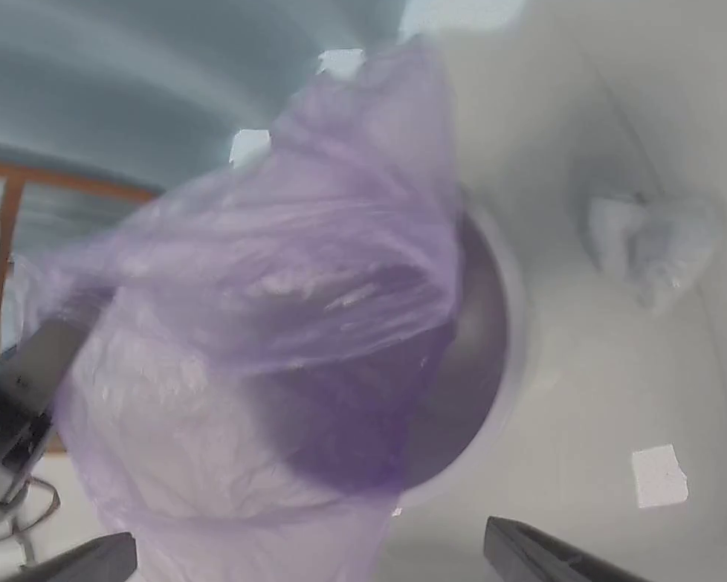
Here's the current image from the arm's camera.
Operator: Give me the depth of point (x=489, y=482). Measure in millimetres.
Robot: 395
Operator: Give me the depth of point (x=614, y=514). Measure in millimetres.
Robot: 316
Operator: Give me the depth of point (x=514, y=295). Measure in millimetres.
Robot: 192
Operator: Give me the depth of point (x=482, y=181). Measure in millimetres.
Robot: 456
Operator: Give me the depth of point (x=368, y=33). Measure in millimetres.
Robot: 491
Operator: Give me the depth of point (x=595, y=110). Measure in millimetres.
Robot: 388
